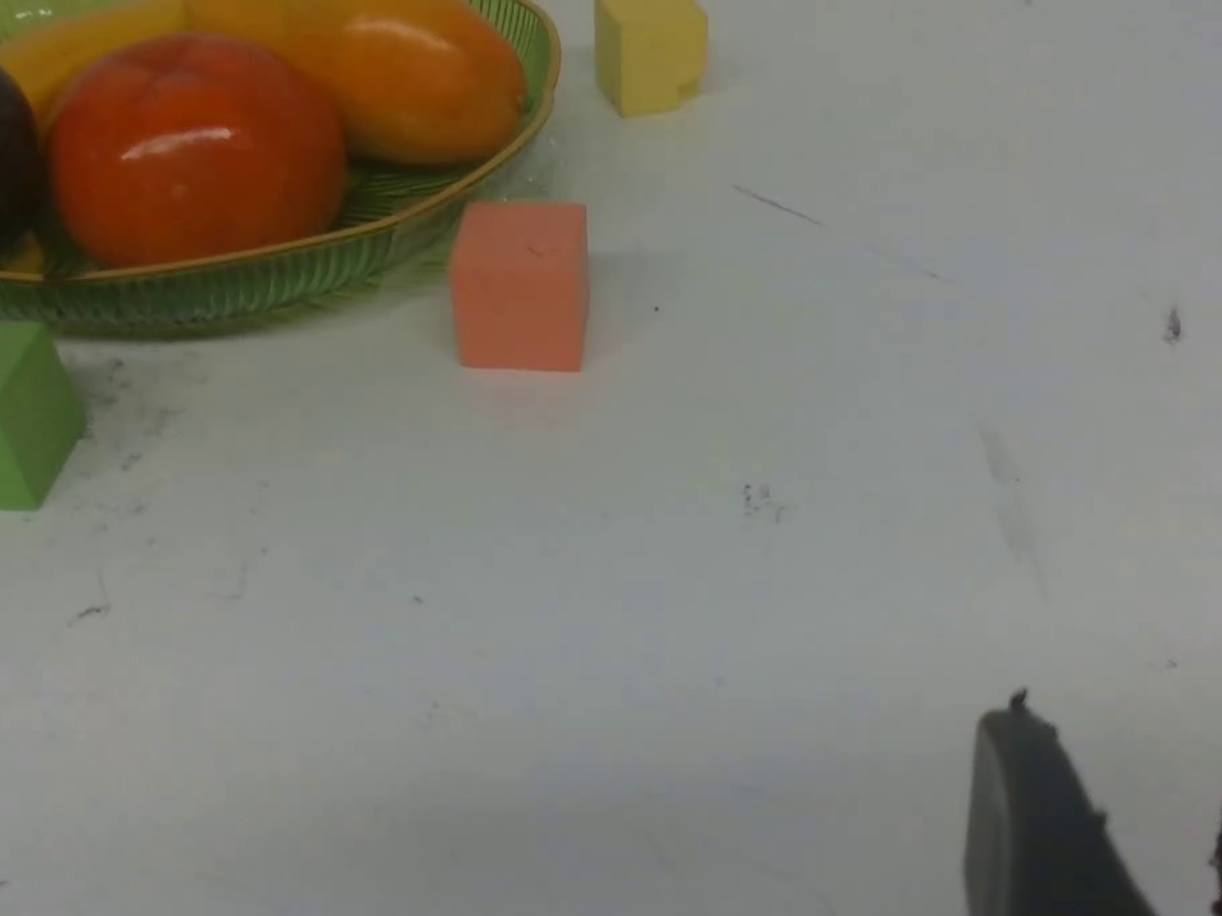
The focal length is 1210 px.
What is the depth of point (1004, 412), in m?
0.348
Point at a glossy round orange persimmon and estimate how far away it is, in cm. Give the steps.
Position in the image: (193, 136)
Opposite edges: (49, 165), (342, 123)
Apparent size = √((342 − 49)² + (165 − 123)²) = 296 px
Physical size ≈ 8.5 cm
Depth = focal length × physical size / apparent size = 1210 × 8.5 / 296 = 34.7 cm
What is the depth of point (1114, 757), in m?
0.264
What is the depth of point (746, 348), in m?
0.370
